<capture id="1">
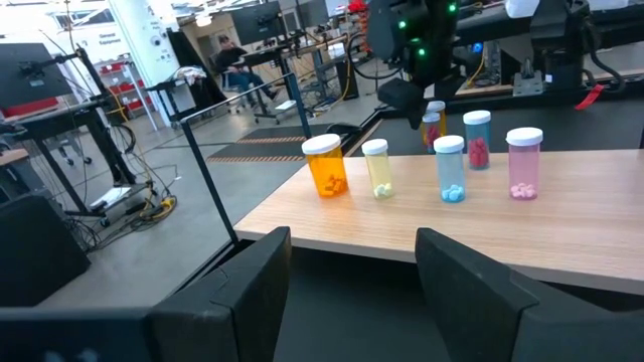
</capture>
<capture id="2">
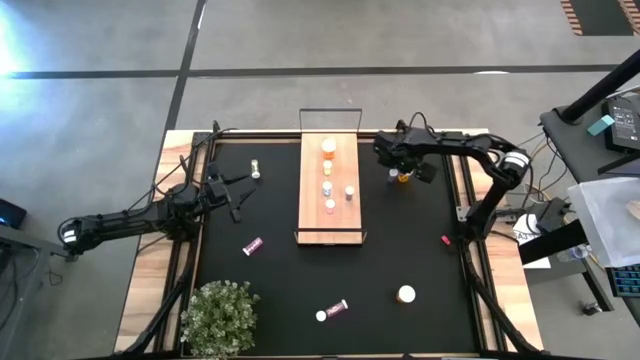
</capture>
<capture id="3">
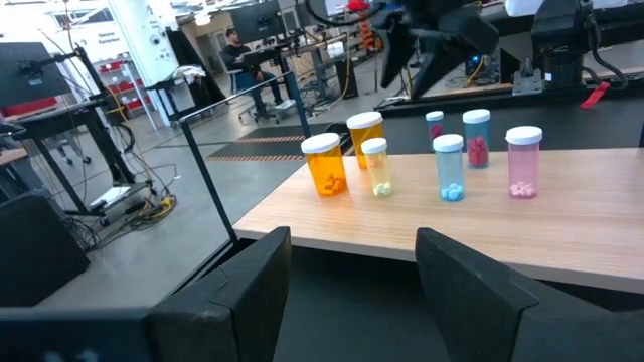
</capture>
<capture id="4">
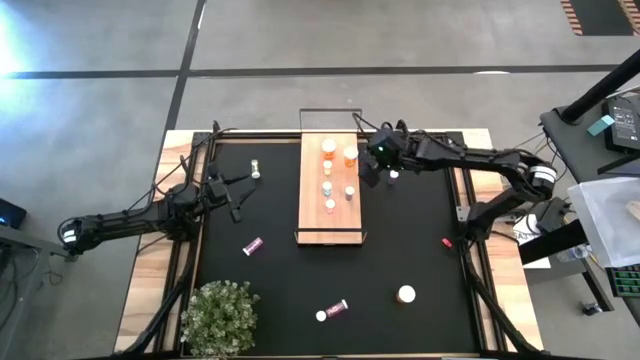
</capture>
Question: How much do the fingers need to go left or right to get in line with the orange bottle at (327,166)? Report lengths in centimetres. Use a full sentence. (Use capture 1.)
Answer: Centering the tool tip on the orange bottle at (327,166) calls for a sideways translation of 0.8 centimetres to the left.

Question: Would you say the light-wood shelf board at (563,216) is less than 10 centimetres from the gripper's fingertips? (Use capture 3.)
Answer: no

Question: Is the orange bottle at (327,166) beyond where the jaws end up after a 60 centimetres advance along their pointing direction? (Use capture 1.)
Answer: no

